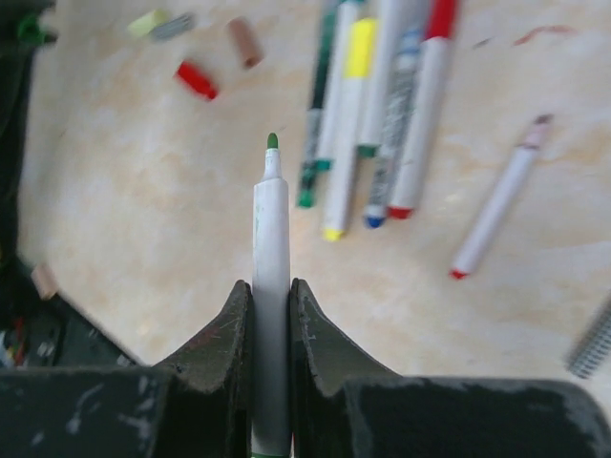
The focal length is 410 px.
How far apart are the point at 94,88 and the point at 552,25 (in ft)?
1.094

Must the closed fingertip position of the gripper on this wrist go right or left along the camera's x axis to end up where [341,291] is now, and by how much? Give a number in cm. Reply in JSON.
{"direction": "right", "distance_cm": 3.2}

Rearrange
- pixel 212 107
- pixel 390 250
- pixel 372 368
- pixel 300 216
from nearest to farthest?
pixel 372 368 < pixel 390 250 < pixel 300 216 < pixel 212 107

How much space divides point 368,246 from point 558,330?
10.3 cm

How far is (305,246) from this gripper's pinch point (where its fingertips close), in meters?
0.116

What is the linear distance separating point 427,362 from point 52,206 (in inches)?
14.52

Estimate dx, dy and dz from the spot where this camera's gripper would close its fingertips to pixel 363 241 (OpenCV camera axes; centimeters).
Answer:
(4.4, -1.4, 9.7)

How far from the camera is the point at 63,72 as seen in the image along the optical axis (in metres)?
0.365

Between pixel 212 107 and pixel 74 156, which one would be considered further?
pixel 74 156

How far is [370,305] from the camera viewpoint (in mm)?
247

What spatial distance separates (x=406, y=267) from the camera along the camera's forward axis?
235 mm

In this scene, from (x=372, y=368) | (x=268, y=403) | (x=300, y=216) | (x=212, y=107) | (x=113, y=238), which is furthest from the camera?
(x=113, y=238)

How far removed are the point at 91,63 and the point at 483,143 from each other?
32.2cm

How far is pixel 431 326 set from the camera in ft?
0.758

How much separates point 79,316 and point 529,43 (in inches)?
16.25

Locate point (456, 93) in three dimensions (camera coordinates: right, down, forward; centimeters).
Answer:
(7.7, -6.9, 21.5)

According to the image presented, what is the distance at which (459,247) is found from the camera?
0.221m

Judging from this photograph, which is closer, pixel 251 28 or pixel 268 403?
pixel 268 403

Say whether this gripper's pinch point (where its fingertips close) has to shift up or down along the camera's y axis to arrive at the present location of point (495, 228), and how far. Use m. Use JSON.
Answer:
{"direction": "up", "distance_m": 0.022}

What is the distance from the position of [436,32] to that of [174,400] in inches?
8.65

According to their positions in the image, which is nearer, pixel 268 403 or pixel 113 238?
pixel 268 403

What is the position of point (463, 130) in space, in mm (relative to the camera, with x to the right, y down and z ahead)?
(81, -51, 215)

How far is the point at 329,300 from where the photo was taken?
259 millimetres

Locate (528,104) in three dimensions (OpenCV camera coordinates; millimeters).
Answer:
(106, -59, 200)

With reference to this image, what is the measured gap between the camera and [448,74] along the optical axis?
21.6cm

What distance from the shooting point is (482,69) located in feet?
0.682

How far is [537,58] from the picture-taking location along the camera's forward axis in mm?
197
